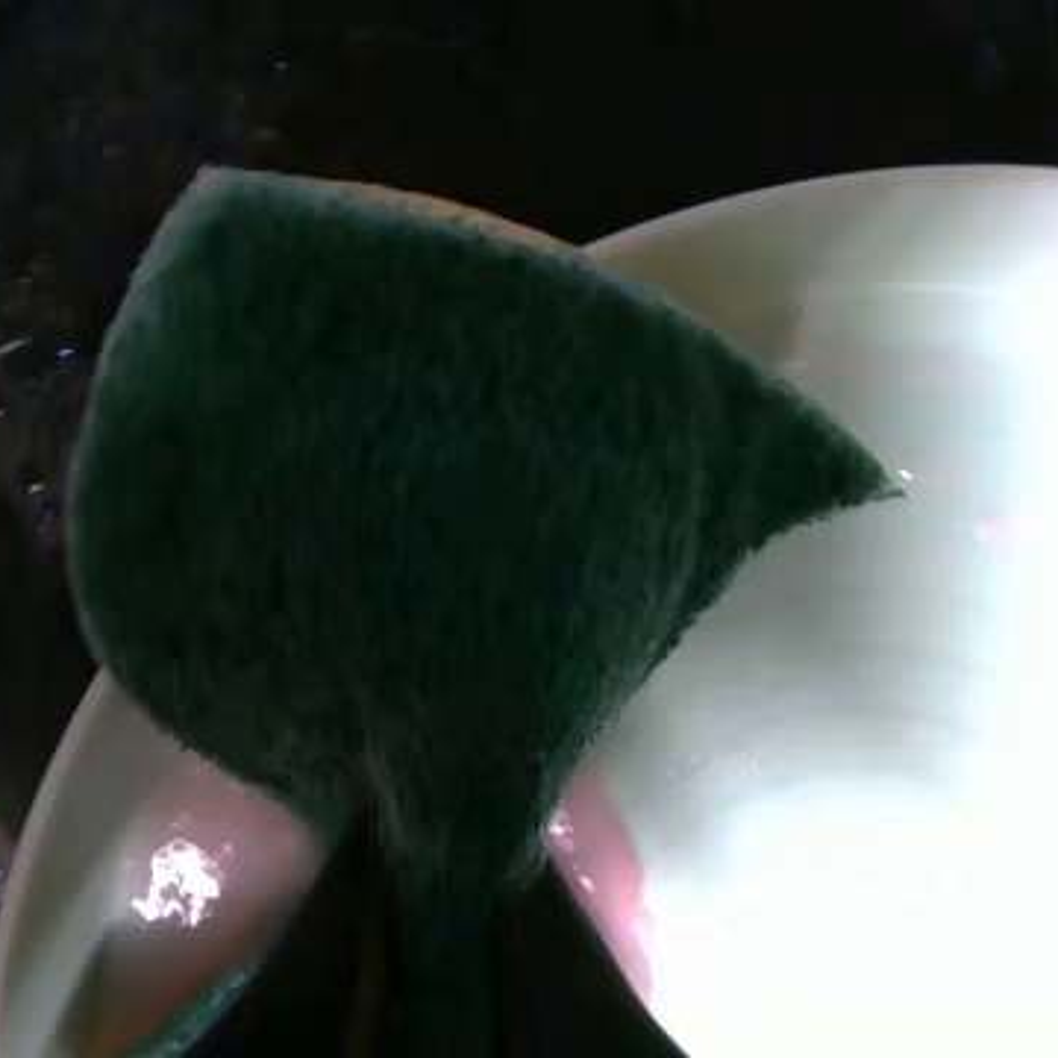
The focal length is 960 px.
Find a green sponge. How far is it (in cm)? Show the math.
Pixel: (407, 559)
Opposite edges: (100, 360), (601, 727)
Span in pixels = √((601 − 100)² + (727 − 360)²) = 621 px
Physical span ≈ 5.4 cm
Distance = focal length × physical span / span in pixels = 960 × 5.4 / 621 = 8.3 cm
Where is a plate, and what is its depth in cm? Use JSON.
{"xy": [1021, 589], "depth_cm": 10.5}
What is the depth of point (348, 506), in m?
0.081
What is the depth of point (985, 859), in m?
0.112
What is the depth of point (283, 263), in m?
0.081
